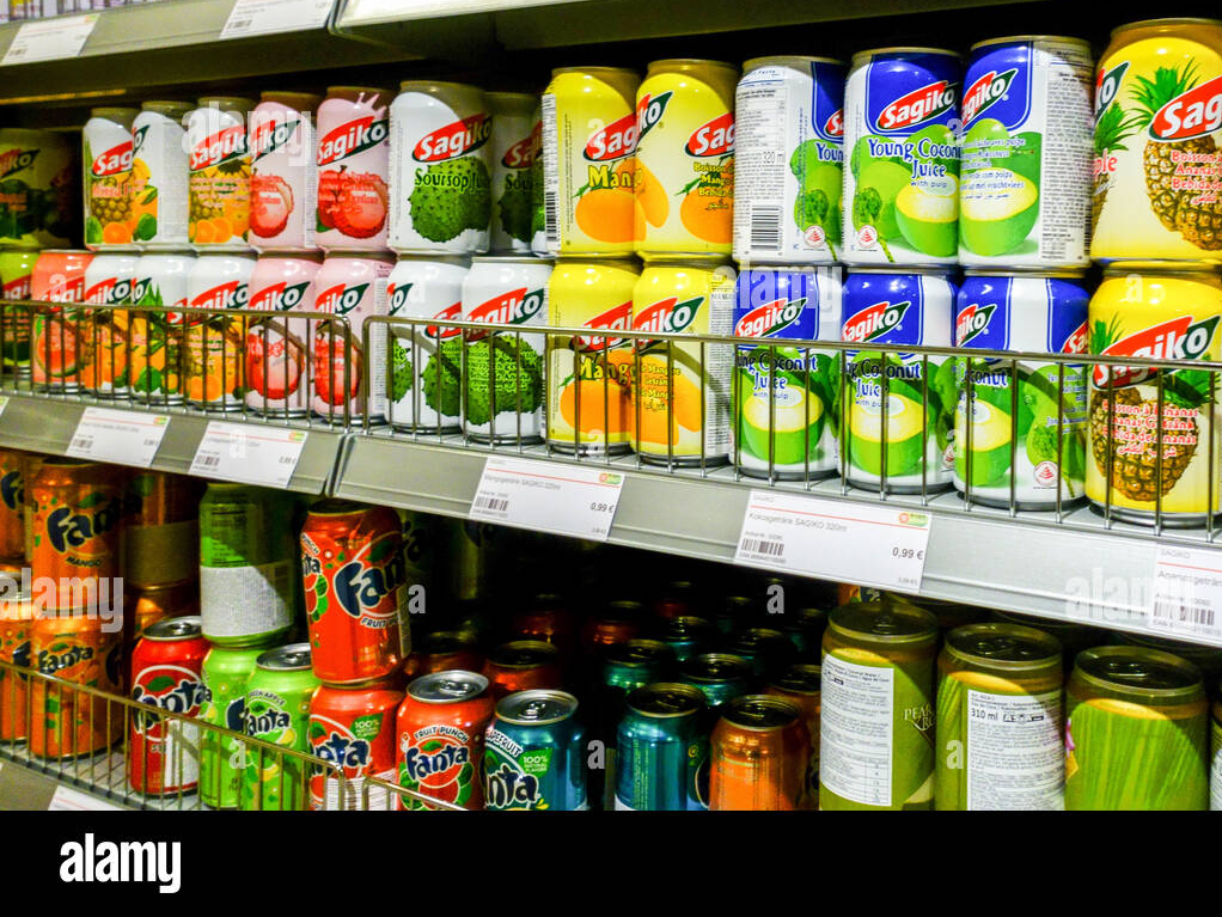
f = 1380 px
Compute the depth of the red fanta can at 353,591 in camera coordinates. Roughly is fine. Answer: ~86 centimeters
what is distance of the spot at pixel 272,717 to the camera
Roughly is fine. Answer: ~88 centimeters
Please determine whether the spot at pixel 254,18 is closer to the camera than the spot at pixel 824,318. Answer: no
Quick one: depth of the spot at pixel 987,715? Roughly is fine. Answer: ~66 centimeters
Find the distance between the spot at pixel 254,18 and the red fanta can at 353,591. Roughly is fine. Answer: ~36 centimeters
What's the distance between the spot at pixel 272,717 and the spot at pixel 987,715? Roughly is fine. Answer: ~48 centimeters
